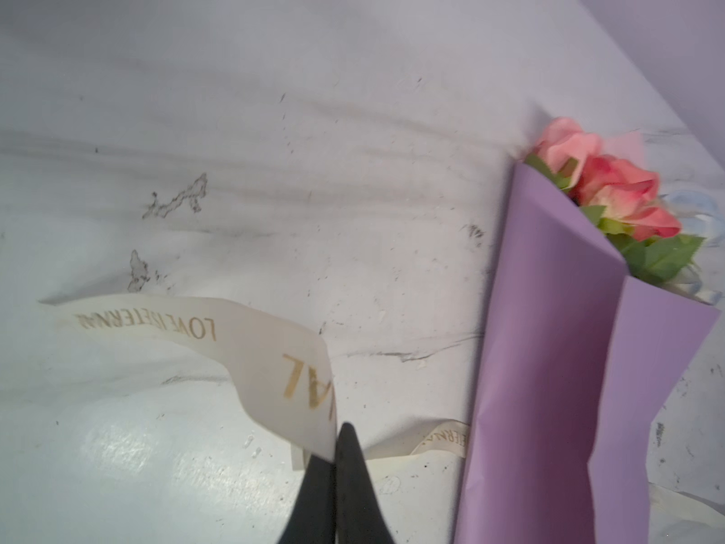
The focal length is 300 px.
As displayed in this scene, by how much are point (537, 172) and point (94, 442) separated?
385mm

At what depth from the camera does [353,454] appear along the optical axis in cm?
8.0

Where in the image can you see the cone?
[571, 352]

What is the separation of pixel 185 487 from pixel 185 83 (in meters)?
0.25

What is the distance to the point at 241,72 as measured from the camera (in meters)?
0.22

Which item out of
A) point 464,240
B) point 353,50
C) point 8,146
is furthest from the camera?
point 464,240

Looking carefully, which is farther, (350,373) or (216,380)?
(350,373)

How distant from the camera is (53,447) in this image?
16.7 cm

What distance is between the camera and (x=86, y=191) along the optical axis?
0.581 ft

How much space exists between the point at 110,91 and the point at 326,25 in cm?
16.6

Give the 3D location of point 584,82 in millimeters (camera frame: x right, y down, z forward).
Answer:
(256, -205, 373)

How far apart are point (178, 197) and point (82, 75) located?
0.09 meters

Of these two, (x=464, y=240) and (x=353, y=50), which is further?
(x=464, y=240)

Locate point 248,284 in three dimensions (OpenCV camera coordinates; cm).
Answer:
(-8.2, 0.8, 21.5)

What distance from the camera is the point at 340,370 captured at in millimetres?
241

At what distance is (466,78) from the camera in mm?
302

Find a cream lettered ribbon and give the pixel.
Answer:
(270, 358)

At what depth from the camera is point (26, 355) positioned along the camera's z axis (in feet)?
0.54

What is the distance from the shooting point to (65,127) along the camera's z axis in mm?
173
